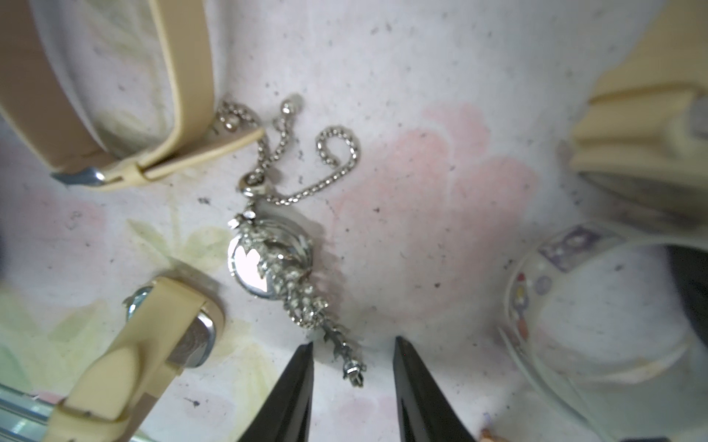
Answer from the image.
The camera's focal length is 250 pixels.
[request] Camera-to-silver pendant watch near (x=268, y=264) range? Give it in centimetres. Round it. Answer in JSON.
[reply] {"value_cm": 8}
[request] Camera-to-surface at (x=490, y=91) range? Give it in centimetres. Round it. Answer in JSON.
[reply] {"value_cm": 6}
[request] Camera-to-surface at (x=82, y=133) range? Give it in centimetres. Round it. Answer in JSON.
[reply] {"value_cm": 7}
[request] Camera-to-surface at (x=302, y=320) range? Give it in centimetres. Round it. Answer in JSON.
[reply] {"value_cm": 8}
[request] Camera-to-surface at (x=271, y=351) range? Give it in centimetres. Round it. Answer in JSON.
[reply] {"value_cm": 10}
[request] Camera-to-surface at (x=253, y=179) range? Give it in centimetres. Round it. Answer in JSON.
[reply] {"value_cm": 8}
